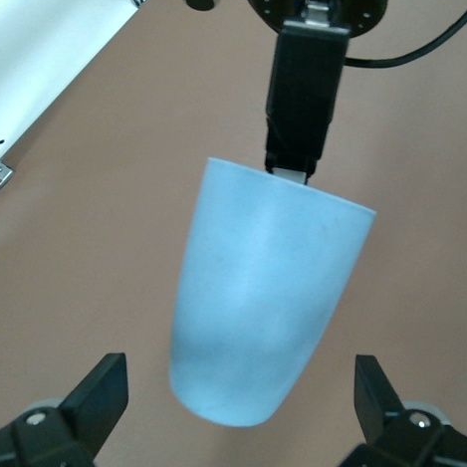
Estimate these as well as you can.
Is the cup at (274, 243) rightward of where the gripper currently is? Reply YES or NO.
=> YES.
